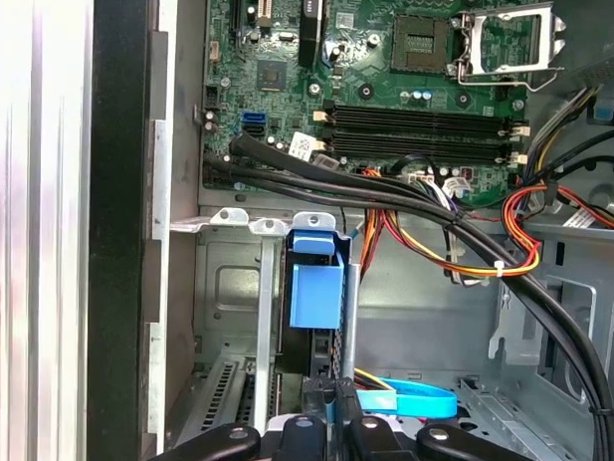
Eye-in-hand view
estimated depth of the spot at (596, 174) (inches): 12.5
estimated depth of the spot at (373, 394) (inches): 6.1
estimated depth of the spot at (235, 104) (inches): 11.5
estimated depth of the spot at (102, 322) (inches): 5.6
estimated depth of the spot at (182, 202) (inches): 10.0
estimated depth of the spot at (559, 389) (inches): 9.9
